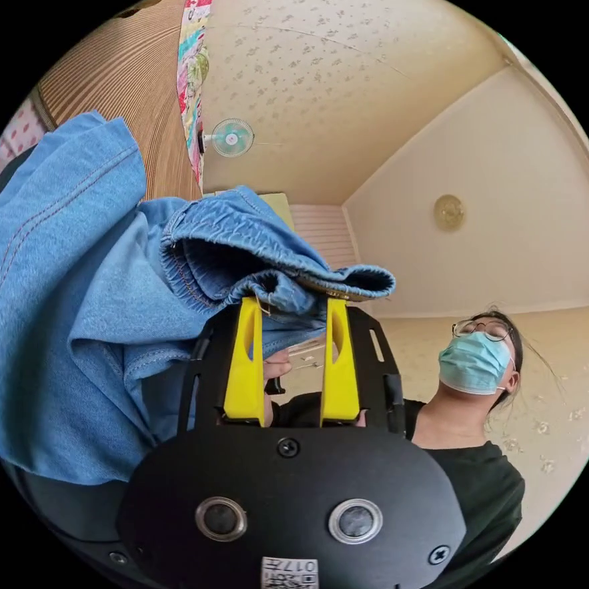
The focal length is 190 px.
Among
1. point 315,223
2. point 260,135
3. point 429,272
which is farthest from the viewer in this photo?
point 315,223

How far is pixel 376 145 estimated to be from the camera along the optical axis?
227.6 cm

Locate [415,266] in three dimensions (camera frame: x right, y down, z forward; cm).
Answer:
(208.4, -49.9, 283.6)

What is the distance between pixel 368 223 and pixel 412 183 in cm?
130.4

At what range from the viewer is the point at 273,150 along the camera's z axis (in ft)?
7.224

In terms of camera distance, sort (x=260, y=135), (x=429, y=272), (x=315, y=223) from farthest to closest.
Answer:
(x=315, y=223), (x=429, y=272), (x=260, y=135)

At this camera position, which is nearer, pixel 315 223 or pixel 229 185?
pixel 229 185

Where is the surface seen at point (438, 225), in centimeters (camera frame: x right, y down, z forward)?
(218.6, -108.3, 227.0)

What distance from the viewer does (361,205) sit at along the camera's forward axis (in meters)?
3.685

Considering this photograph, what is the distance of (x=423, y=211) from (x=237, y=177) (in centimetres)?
301.1

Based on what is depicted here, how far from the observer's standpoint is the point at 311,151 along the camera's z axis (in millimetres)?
2357

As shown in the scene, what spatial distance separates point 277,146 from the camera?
7.013ft

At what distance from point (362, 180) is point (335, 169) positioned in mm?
783

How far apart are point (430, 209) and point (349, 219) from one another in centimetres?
207.1

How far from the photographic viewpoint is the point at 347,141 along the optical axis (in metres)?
2.188

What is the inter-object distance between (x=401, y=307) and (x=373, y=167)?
106.51 inches

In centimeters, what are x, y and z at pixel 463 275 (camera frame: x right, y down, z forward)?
(244.9, -29.9, 206.4)

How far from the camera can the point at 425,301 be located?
2.764 meters

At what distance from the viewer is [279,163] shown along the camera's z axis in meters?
2.505

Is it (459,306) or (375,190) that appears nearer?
(459,306)

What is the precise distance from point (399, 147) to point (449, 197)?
1.200 metres

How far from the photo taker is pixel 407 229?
9.236 ft

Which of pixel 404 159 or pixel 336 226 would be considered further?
pixel 336 226
